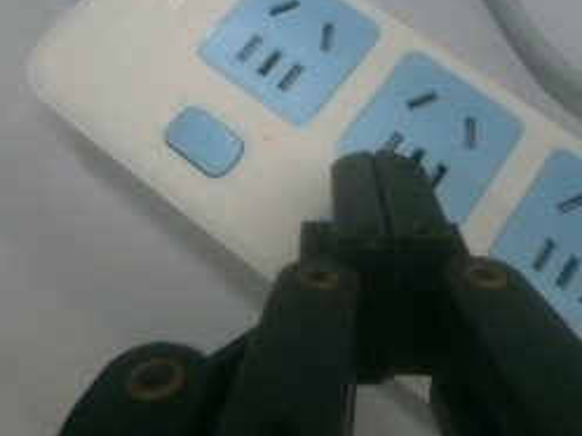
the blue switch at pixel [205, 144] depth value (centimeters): 12.0
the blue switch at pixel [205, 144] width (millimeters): 11
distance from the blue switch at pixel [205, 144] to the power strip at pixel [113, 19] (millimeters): 41
